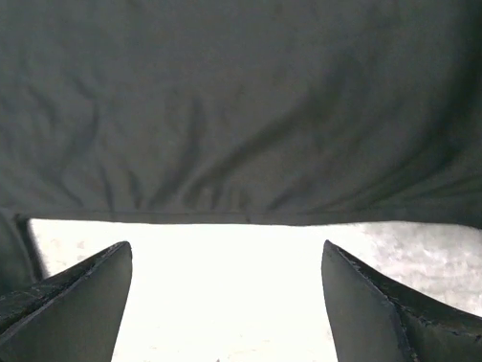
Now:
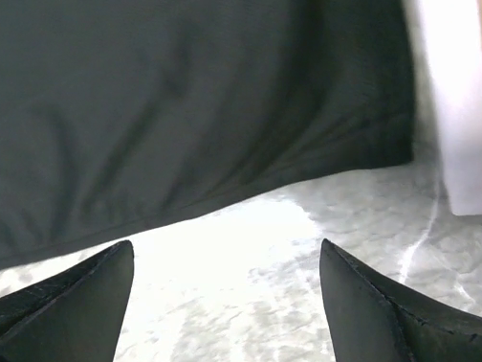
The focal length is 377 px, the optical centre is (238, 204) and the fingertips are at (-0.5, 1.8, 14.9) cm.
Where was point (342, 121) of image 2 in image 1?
[466, 180]
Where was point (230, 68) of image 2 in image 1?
[376, 108]
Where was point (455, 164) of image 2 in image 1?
out of view
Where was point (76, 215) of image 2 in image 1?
[181, 193]
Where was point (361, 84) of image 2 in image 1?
out of view
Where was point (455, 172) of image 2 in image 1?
out of view
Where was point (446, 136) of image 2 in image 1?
out of view
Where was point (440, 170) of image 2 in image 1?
out of view
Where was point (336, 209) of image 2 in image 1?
[431, 255]
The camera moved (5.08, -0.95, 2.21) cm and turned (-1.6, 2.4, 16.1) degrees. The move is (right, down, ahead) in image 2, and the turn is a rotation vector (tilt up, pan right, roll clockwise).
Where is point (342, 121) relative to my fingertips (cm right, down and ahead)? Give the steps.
In image 1: (466, 180)
Lens distortion: small
Corrected for the turn = (466, 180) rotated by (1.6, -2.4, -16.1) degrees = (429, 111)
Disparity in x = 429 - 342 = 87 px
Pixels from centre = 429 - 238 = 191 px
Depth = (focal length × move right - pixels from centre × move ahead) / disparity = (377 × 5.08 - 191 × 2.21) / 87 = (1915.16 - 422.11) / 87 = 1493.05 / 87 = 17.2 cm
Right of the camera = (x - centre x) × depth / focal length = (342 - 238) × 17.2 / 377 = 4.7 cm
Down from the camera = (y - centre y) × depth / focal length = (121 - 204) × 17.2 / 377 = -3.8 cm
From the fingertips = (right, down, depth) - fingertips = (4.7, -3.8, 17.2) - (-0.5, 1.8, 14.9) = (5.2, -5.6, 2.3) cm
If I closed now, would that point be between the fingertips? no
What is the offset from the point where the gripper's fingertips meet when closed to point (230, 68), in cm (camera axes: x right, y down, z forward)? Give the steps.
In image 1: (376, 108)
Lens distortion: small
Corrected for the turn = (376, 108) rotated by (1.6, -2.4, -16.1) degrees = (327, 66)
Disparity in x = 327 - 230 = 97 px
Pixels from centre = 327 - 238 = 89 px
Depth = (focal length × move right - pixels from centre × move ahead) / disparity = (377 × 5.08 - 89 × 2.21) / 97 = (1915.16 - 196.69) / 97 = 1718.47 / 97 = 17.7 cm
Right of the camera = (x - centre x) × depth / focal length = (230 - 238) × 17.7 / 377 = -0.4 cm
Down from the camera = (y - centre y) × depth / focal length = (68 - 204) × 17.7 / 377 = -6.4 cm
From the fingertips = (right, down, depth) - fingertips = (-0.4, -6.4, 17.7) - (-0.5, 1.8, 14.9) = (0.1, -8.2, 2.8) cm
If I closed now, would that point be between the fingertips? no
